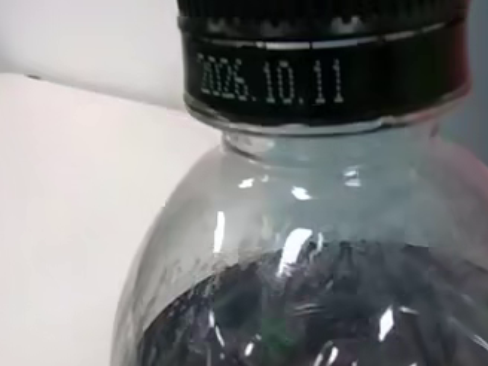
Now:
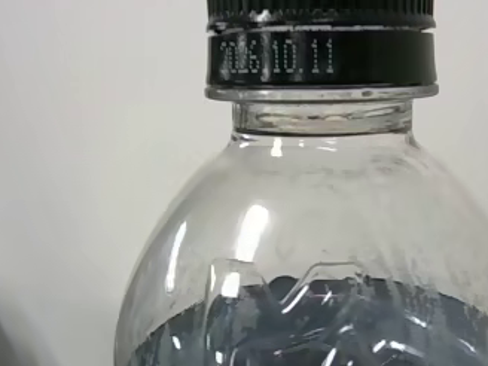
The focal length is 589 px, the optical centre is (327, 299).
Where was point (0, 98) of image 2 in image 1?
out of view
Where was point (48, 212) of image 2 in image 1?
out of view
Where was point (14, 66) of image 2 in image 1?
out of view
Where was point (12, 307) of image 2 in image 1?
out of view
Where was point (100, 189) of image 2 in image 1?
out of view
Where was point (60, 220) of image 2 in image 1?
out of view
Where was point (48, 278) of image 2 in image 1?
out of view
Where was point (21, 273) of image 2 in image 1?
out of view
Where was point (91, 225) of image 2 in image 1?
out of view
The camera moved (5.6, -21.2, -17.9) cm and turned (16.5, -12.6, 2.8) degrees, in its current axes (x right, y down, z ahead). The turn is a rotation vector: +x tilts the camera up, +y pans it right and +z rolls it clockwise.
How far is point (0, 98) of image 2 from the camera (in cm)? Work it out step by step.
Match in image 1: out of view, so can't triangulate
Estimated depth ≈ 94.9 cm
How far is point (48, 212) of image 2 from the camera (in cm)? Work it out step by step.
Match in image 1: out of view, so can't triangulate
Estimated depth ≈ 101.7 cm
